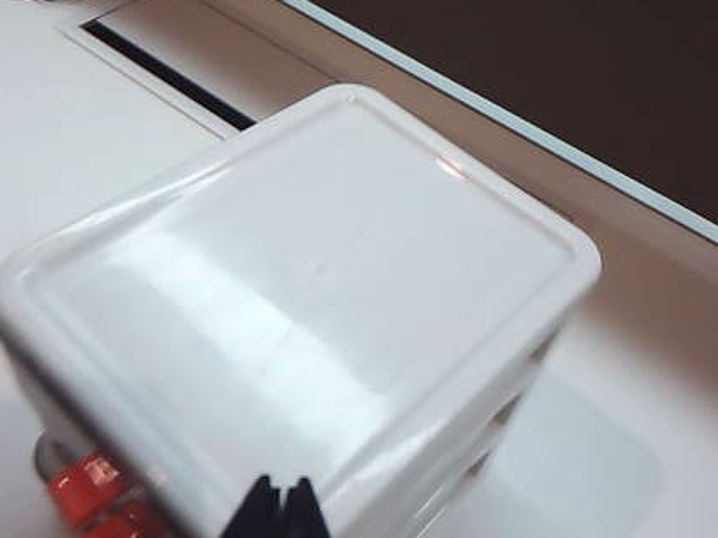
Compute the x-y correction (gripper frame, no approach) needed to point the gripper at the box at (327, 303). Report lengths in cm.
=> left: 0.4 centimeters / down: 7.4 centimeters
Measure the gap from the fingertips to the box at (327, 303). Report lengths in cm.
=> 15.2 centimeters
